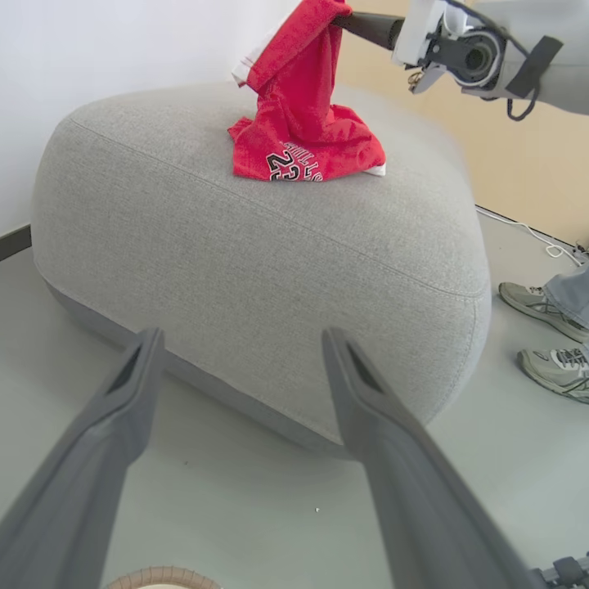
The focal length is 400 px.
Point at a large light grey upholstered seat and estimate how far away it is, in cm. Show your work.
Location: (258, 245)
Endpoints: (64, 118), (482, 348)
Span in pixels = √((482 - 64)² + (348 - 118)²) = 477 px
Real span ≈ 51.9 cm
Distance from the camera = focal length × real span / span in pixels = 400 × 51.9 / 477 = 43.5 cm
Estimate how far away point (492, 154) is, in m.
1.716
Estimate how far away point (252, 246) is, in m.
0.400
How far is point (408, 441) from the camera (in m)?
0.067
